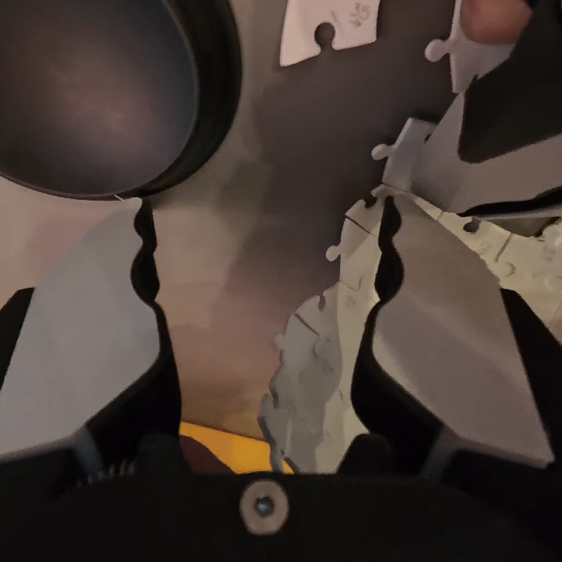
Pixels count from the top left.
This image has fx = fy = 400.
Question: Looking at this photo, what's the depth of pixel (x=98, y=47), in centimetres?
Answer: Depth: 8.6 cm.

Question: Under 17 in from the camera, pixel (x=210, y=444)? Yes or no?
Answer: Yes

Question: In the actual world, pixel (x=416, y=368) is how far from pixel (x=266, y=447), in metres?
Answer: About 0.262 m.

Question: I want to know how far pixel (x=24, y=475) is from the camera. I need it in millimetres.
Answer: I'd say 59 mm.

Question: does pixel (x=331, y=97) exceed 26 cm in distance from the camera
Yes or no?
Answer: No

